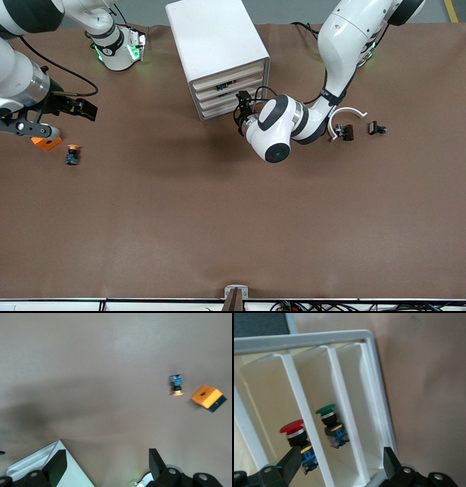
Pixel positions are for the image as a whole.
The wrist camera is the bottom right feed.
- end effector to the red-capped button at 293,430 axial: 5.4 centimeters
- the red-capped button at 293,430 side relative to gripper (left/right): left
- fingers-to-red-capped button at 293,430 vertical offset, gripper frame: 1.2 centimeters up
